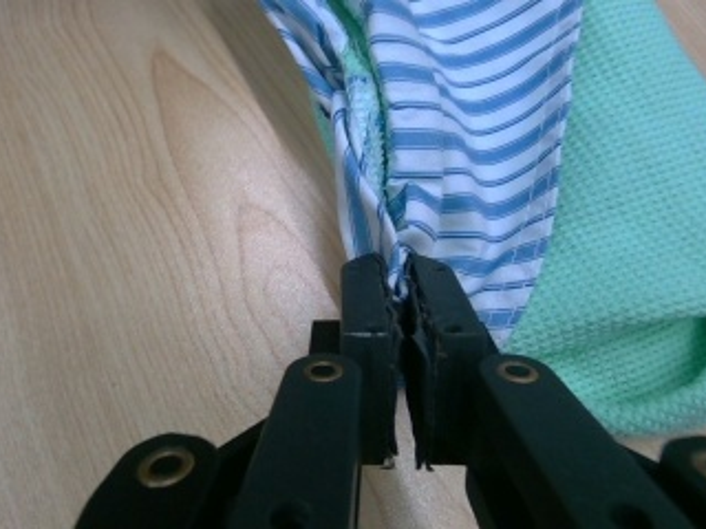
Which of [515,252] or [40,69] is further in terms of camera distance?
[40,69]

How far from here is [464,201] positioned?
0.10 m

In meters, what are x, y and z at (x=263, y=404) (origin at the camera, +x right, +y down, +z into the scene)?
(-0.020, 0.032, 0.110)

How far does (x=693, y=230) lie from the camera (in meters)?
0.12

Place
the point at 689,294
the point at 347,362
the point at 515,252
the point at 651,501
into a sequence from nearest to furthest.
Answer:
the point at 651,501
the point at 347,362
the point at 515,252
the point at 689,294

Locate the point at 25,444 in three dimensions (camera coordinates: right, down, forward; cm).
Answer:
(-6.9, 3.8, 10.0)

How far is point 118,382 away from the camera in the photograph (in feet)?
0.35

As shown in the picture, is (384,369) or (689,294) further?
(689,294)

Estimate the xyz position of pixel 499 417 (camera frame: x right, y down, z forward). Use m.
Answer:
(0.019, 0.020, 0.062)

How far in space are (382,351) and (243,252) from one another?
0.202 feet

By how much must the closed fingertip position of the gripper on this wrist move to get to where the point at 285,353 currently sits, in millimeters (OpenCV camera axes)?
(-25, 15, 2)

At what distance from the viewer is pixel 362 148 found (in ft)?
0.30

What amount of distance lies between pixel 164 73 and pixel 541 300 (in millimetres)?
120

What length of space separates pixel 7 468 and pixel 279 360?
0.06m

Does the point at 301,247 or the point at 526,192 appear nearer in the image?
the point at 526,192

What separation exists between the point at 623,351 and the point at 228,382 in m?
0.10

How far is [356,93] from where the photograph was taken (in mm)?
95

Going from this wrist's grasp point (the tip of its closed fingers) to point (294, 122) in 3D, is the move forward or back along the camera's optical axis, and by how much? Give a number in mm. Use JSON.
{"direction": "forward", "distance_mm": 27}

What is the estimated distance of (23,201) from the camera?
0.12 metres

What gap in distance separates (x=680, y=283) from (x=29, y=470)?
0.15 metres

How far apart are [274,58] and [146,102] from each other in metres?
0.04

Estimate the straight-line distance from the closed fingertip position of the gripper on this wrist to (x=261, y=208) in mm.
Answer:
42

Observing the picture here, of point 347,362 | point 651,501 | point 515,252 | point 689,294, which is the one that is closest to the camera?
point 651,501

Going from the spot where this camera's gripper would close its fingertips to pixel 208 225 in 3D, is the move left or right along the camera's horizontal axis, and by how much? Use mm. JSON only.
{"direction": "left", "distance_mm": 46}

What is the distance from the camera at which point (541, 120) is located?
0.11 meters

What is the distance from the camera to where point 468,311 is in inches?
2.98

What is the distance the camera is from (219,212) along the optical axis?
12.6 centimetres
